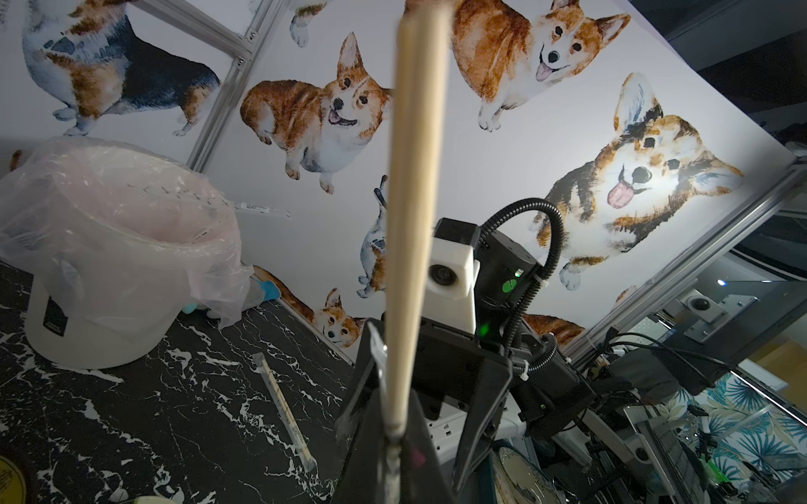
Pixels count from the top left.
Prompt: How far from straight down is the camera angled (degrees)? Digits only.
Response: 74

